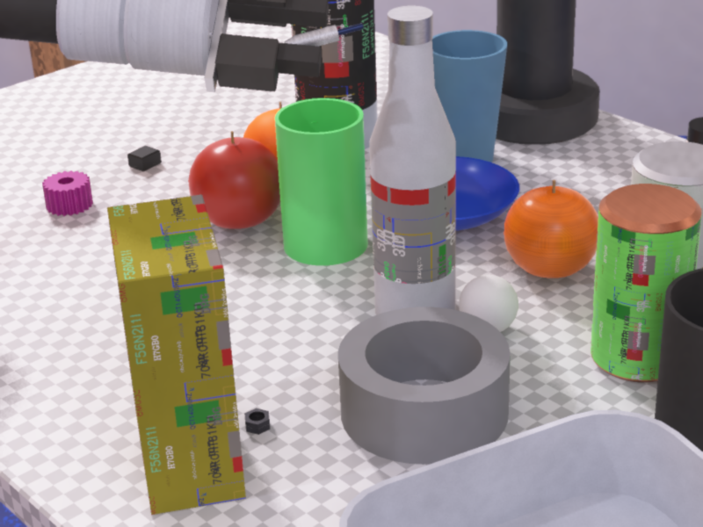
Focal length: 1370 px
The distance from the plug near 322,35 to the mug near 322,181 is 188 mm.
In camera coordinates, point 173,424 has a depth of 801 mm.
From the viewpoint of this photo, the mug near 322,181 is 1050 mm away.
The plug near 322,35 sits 882 mm from the camera.
The range from the camera to the nut near 257,421 is 895 mm.
As far as I can tell, the can near 639,274 is 887 mm from the camera.
The estimated depth of point 222,220 from the camera is 1117 mm.
